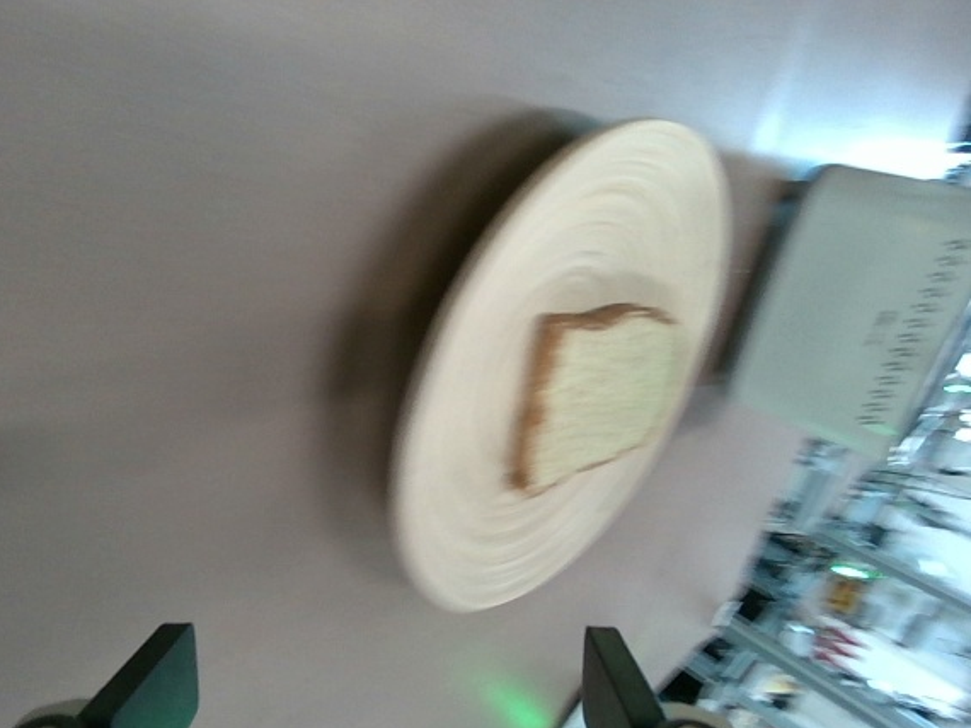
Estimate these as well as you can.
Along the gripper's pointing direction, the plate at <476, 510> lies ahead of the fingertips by 8.9 in.
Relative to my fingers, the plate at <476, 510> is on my right.
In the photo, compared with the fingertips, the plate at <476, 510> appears higher.
